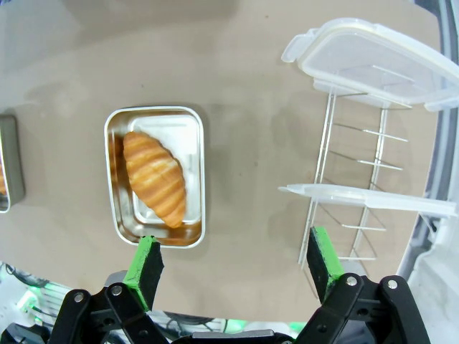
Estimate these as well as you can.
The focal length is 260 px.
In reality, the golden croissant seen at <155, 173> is 69 millimeters wide.
